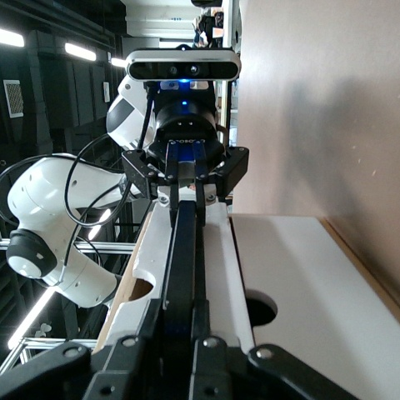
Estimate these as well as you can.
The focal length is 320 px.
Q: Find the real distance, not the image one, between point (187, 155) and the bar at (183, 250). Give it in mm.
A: 136 mm.
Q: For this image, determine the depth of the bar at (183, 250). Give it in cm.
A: 18.9 cm.
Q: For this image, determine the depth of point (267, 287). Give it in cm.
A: 23.1 cm.
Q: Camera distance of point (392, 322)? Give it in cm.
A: 19.2 cm.
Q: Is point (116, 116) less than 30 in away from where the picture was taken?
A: Yep.
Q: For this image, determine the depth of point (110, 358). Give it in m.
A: 0.110 m.
